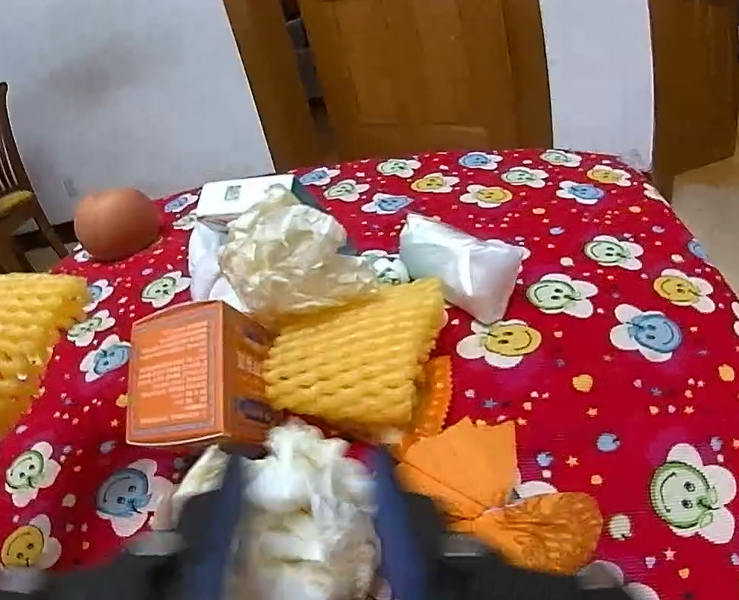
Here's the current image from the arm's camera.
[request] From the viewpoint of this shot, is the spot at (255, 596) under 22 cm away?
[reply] Yep.
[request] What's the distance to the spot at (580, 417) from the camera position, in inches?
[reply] ~6.5 in.
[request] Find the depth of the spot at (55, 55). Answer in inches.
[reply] ~56.9 in.
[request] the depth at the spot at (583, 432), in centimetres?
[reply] ~16.0 cm.
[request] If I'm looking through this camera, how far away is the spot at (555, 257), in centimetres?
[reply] ~25.7 cm.
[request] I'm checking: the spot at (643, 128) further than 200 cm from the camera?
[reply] Nope.
